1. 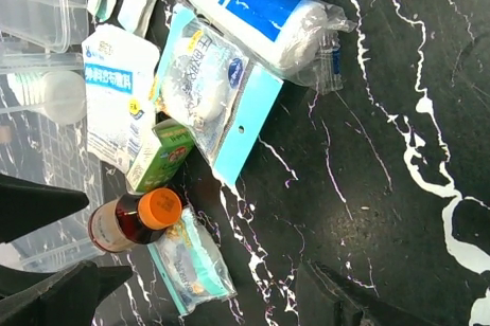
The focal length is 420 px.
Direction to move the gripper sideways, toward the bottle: left.
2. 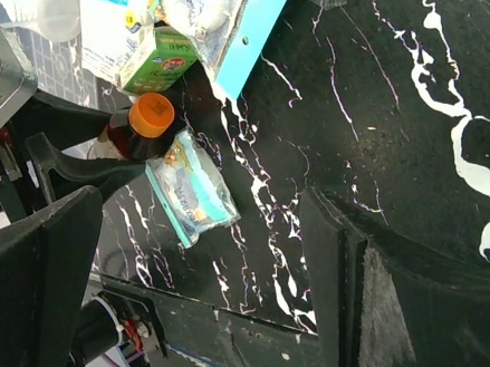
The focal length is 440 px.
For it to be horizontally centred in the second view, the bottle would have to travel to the right.
